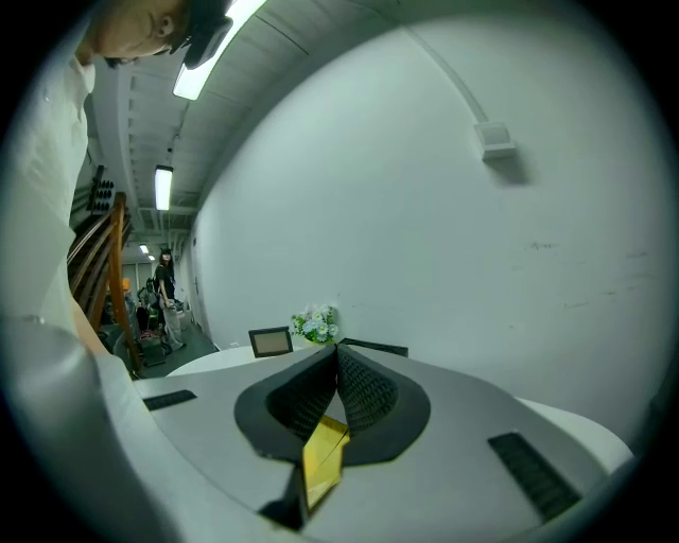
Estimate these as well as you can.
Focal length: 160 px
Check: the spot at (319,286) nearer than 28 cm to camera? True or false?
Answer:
false
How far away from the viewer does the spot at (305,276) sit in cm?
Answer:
about 63.3 cm
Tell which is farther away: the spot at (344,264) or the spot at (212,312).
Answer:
the spot at (212,312)
